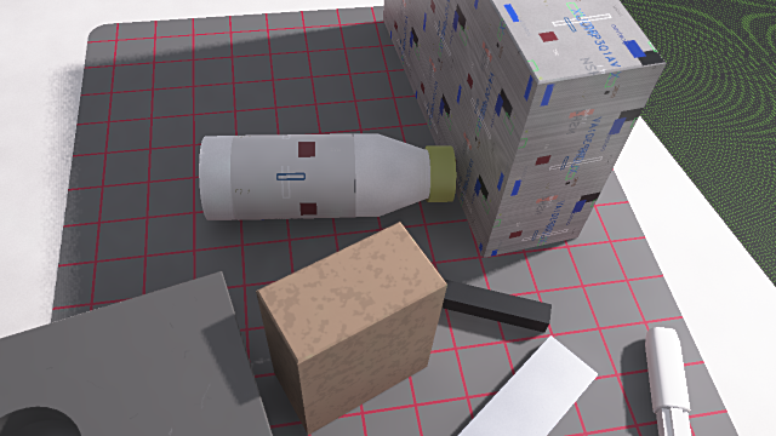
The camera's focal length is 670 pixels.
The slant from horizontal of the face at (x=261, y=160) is 16 degrees.
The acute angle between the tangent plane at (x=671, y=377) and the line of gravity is 89 degrees.
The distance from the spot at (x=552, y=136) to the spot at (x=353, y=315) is 0.11 meters.
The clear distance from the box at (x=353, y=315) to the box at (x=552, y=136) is 0.06 meters.
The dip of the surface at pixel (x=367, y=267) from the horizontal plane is 0 degrees.
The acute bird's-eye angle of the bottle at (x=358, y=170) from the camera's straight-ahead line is 82 degrees.
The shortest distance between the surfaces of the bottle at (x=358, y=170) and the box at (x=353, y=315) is 0.05 meters.
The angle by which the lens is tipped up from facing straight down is 36 degrees.
